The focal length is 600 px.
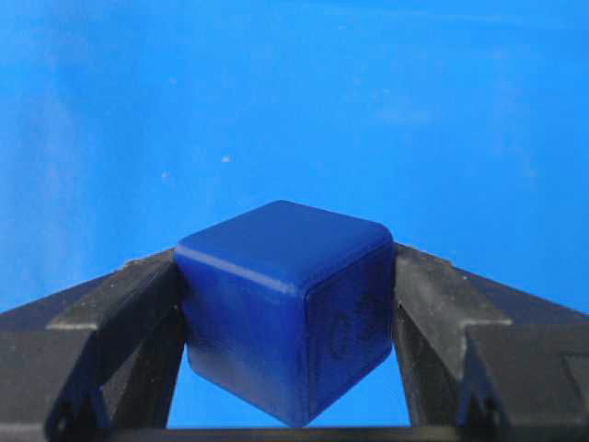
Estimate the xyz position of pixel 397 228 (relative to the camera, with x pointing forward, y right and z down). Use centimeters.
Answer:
(30.3, 5.3, 0.0)

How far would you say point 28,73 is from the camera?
1.044ft

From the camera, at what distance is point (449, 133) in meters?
0.318

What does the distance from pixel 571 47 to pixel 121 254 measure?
0.883ft

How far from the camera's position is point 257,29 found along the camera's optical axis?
0.330 metres

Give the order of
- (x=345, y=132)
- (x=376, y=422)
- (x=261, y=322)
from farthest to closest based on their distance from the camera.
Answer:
1. (x=345, y=132)
2. (x=376, y=422)
3. (x=261, y=322)

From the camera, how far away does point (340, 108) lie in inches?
12.57

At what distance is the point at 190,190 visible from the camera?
0.304m

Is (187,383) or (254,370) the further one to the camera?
(187,383)

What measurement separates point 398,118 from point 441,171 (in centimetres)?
3.7

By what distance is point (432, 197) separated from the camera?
308mm

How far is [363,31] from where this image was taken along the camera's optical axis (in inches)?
13.09

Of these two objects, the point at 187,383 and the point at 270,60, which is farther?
the point at 270,60

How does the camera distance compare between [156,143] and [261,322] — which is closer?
[261,322]

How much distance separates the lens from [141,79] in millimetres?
319

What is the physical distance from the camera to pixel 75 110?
0.313 metres

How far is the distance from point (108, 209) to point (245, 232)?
0.590ft

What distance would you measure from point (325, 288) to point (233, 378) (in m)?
0.035

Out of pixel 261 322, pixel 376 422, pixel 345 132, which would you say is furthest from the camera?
pixel 345 132

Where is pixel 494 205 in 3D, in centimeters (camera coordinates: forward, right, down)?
(30.8, 10.4, -1.2)

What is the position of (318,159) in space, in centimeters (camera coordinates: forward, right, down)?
(31.1, 1.4, -3.6)

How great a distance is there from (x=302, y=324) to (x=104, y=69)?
0.817ft

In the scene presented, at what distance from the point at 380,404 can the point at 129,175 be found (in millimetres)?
167
